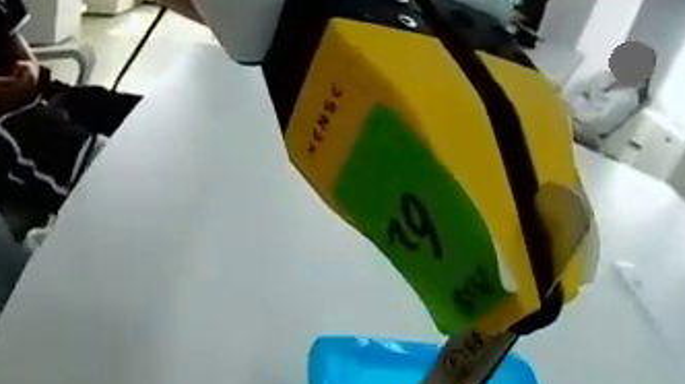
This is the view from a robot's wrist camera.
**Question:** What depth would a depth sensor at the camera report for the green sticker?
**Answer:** 5.8 centimetres

